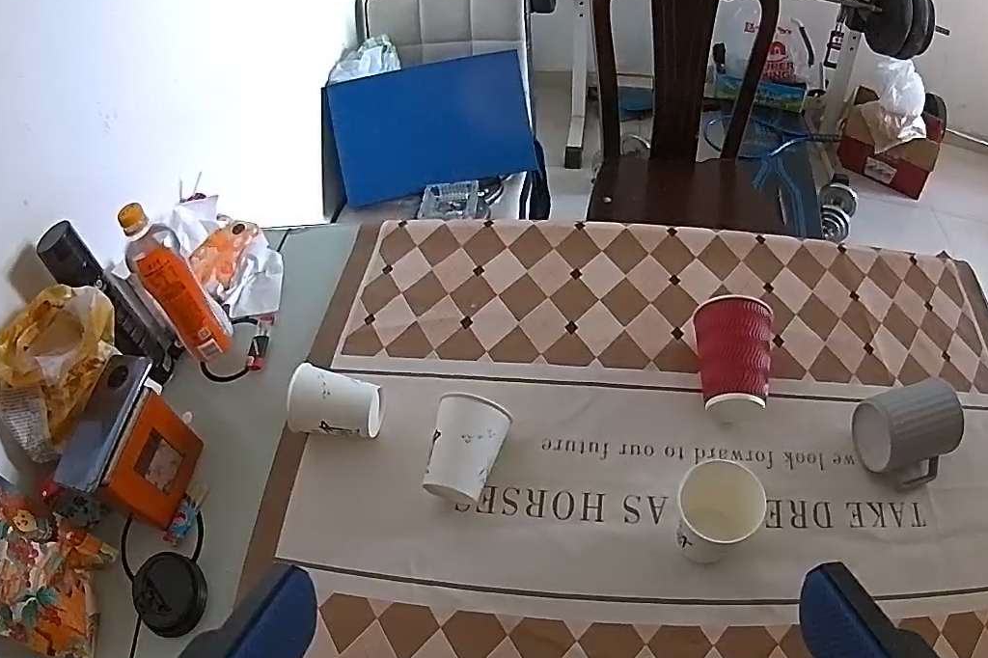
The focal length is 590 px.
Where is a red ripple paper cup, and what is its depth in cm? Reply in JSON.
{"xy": [734, 329], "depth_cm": 57.7}
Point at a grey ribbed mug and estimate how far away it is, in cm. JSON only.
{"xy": [900, 429], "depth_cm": 50.8}
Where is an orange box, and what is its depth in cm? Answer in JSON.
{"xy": [906, 164], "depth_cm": 186.9}
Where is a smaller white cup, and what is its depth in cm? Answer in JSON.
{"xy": [333, 403], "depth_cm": 56.5}
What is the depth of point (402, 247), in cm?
76.4
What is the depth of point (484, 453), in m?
0.54
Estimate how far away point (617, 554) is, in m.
0.53
